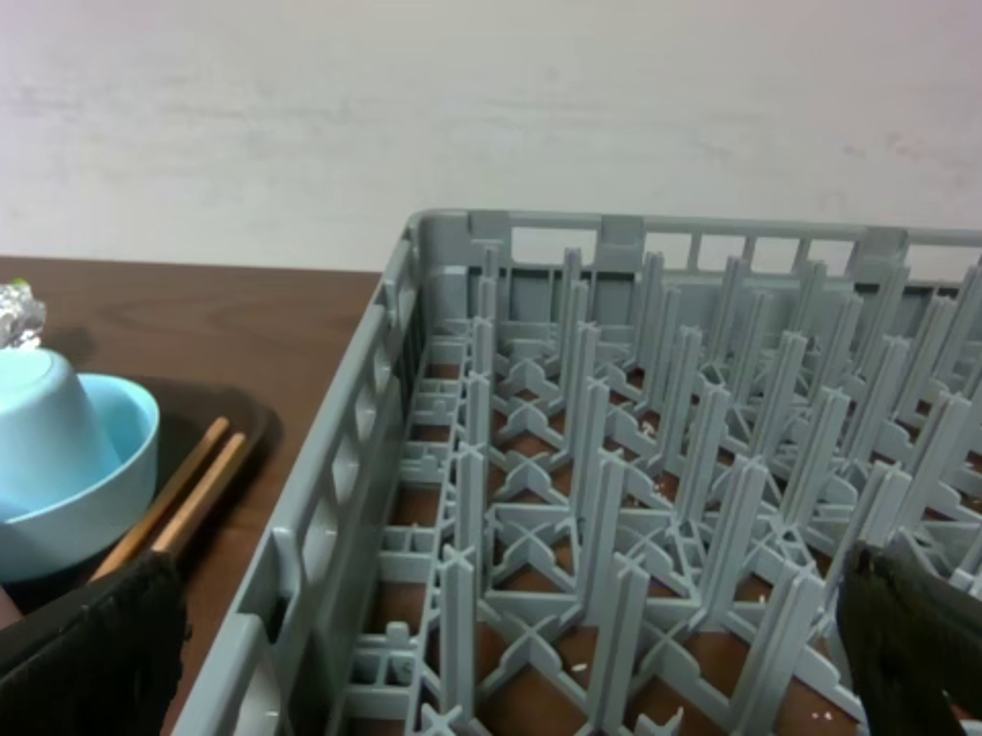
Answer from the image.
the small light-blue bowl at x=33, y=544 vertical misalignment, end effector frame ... 113 mm down
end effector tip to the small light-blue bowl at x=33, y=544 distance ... 271 mm
